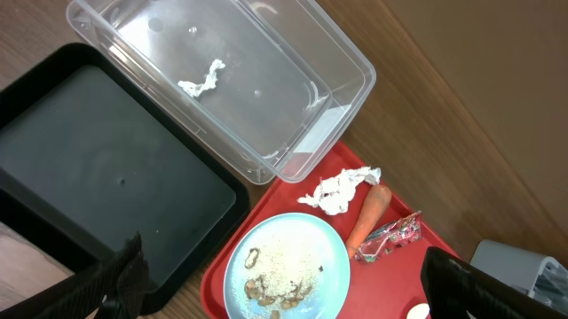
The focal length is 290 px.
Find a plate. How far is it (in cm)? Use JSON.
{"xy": [330, 260], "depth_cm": 42.8}
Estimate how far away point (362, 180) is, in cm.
44.9
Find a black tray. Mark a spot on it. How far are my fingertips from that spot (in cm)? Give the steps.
Where the fingertips would meet: at (281, 262), depth ≈ 9.5 cm
Black tray: at (98, 177), depth ≈ 33.5 cm
Ahead = object depth − fingertip depth = 33.5 − 9.5 = 24.0 cm
Right of the fingertips ≈ -21.8 cm
Down from the fingertips ≈ -1.4 cm
Total distance = √(ahead² + right² + down²) = √(24.0² + (-21.8)² + (-1.4)²) = 32.5 cm
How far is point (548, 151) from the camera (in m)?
0.652
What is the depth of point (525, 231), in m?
0.609
